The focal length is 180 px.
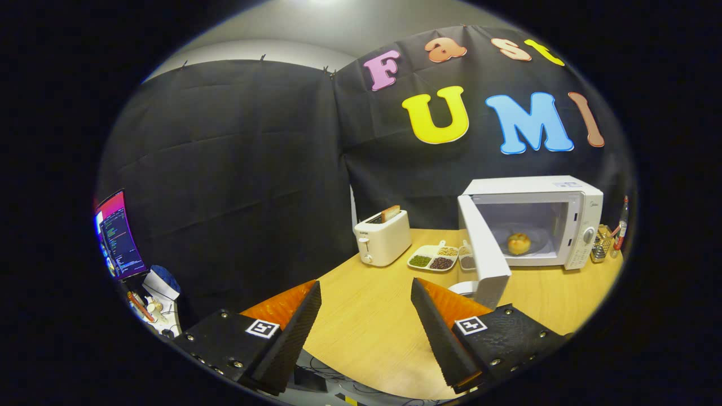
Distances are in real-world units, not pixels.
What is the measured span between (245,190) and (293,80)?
77.3 centimetres

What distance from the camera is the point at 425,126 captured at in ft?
2.45

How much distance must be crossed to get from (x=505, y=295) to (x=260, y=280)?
0.90m

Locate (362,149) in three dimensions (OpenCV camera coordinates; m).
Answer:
(-0.018, -0.393, 0.988)

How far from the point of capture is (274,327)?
0.07 metres

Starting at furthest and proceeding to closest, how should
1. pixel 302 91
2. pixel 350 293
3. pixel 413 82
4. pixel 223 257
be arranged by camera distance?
pixel 302 91
pixel 413 82
pixel 223 257
pixel 350 293

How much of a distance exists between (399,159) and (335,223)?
509 mm

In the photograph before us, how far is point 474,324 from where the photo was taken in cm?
6.2

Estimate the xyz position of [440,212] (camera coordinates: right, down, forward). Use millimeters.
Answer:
(352, 14, 817)

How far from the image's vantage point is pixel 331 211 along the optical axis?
982 mm

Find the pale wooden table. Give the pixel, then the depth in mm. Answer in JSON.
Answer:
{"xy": [371, 321], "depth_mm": 348}

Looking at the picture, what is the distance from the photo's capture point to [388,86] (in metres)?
0.78

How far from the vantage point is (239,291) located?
603mm

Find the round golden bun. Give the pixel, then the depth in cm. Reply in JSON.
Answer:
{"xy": [518, 243], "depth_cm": 36.0}

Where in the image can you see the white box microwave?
(533, 219)

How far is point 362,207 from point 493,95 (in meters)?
0.99

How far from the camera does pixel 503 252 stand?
0.39 m

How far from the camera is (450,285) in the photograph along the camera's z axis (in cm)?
40.6

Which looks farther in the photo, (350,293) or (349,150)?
(349,150)

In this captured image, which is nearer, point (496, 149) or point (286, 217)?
point (496, 149)
